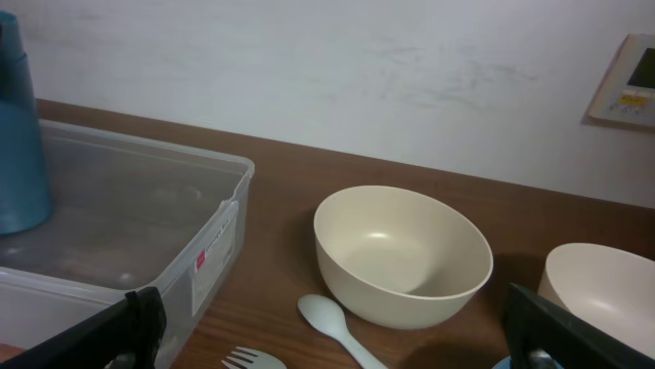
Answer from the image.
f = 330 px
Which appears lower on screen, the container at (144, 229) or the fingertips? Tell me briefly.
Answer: In the photo, the fingertips appear lower than the container at (144, 229).
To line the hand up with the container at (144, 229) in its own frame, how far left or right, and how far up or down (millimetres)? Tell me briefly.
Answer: Move the gripper 202mm left and 128mm down.
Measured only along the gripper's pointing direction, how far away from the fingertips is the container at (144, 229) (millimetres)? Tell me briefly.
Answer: Around 241mm to go.
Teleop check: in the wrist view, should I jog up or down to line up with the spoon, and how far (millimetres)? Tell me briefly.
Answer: Move 154mm down.
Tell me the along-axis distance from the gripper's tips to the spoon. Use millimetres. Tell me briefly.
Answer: The spoon is 147mm ahead.
